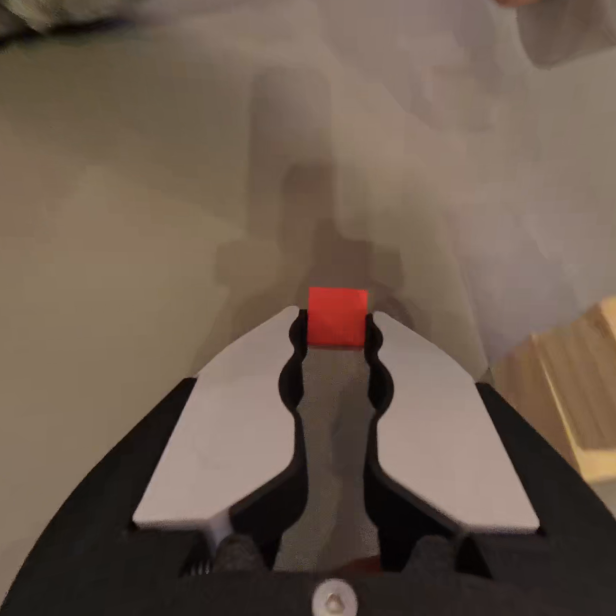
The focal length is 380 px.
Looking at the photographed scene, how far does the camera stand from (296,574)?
0.051 metres

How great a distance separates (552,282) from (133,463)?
0.650 ft

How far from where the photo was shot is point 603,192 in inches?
7.86

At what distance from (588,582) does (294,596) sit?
0.044 metres

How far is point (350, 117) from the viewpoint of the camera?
0.791ft

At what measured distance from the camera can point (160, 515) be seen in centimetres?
6.4

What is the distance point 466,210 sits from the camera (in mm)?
208

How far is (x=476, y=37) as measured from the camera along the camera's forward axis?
251mm

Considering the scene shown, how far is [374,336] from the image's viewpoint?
11.4cm

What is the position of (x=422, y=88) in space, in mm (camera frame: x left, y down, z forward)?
(-72, -133, 242)

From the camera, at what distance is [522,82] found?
233mm

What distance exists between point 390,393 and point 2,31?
1.183 feet

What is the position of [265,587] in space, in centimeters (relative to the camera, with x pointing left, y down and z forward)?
(0.6, 3.8, 4.9)

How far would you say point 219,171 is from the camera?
240 millimetres

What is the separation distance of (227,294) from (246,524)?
15.4 centimetres

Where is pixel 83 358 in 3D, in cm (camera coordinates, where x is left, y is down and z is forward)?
(11.5, 2.8, 20.7)
